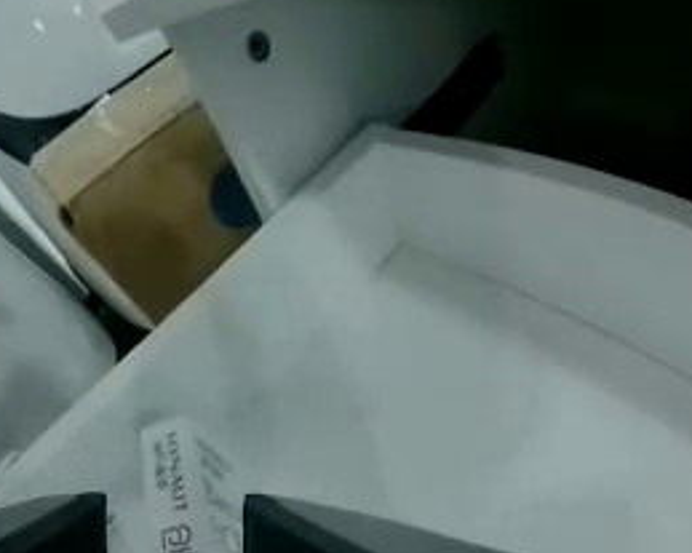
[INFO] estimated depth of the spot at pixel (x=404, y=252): 27.2cm
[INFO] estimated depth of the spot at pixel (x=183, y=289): 32.5cm
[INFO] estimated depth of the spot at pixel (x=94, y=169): 24.8cm
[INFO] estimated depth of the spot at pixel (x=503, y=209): 21.6cm
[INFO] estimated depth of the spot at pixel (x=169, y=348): 18.5cm
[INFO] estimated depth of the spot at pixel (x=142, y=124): 27.8cm
